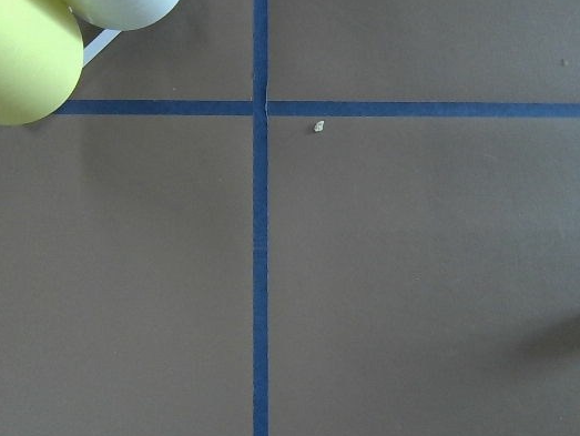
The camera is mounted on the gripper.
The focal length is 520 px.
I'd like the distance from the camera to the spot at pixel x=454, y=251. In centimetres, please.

about 34.9 centimetres

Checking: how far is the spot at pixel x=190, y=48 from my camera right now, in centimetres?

about 34.3 centimetres

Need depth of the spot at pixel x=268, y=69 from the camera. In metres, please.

about 0.345 metres

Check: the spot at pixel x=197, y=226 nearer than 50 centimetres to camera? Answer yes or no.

yes

